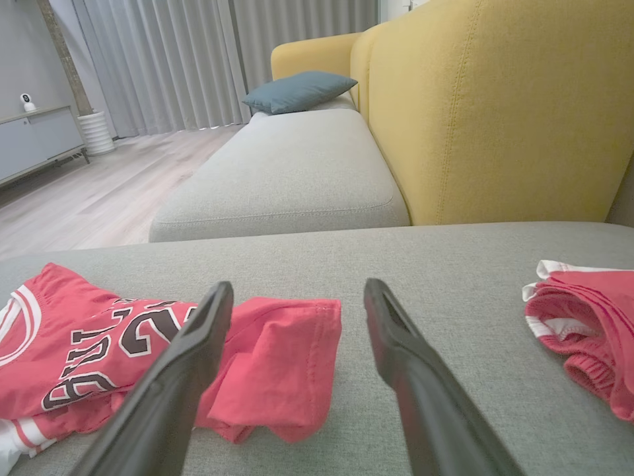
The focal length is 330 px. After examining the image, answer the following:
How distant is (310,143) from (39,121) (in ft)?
8.234

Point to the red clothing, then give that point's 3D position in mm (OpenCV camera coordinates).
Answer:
[629,343], at (176, 59, 184)

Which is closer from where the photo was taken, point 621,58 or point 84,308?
point 84,308

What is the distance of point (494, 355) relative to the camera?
0.252 meters

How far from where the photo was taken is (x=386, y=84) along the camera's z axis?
0.984 metres

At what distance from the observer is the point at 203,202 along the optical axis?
0.687 meters

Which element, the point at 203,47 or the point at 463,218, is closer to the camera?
the point at 463,218

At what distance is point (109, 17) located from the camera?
3.215m

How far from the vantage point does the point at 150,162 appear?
254.5 cm

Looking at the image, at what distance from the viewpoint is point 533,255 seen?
375 millimetres

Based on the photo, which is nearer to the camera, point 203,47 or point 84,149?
point 84,149

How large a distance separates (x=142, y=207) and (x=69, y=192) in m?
0.856

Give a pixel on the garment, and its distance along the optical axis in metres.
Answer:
(88,351), 0.246 metres

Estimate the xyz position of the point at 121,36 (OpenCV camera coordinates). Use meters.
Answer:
(-1.998, -2.066, 3.285)

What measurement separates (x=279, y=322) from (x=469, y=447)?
0.464 ft

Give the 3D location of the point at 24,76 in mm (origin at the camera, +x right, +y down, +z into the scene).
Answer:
(-2405, -1343, 2536)

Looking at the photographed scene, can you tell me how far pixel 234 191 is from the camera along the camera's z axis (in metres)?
0.706

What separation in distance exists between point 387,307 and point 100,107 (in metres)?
4.361

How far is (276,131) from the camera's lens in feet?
3.849
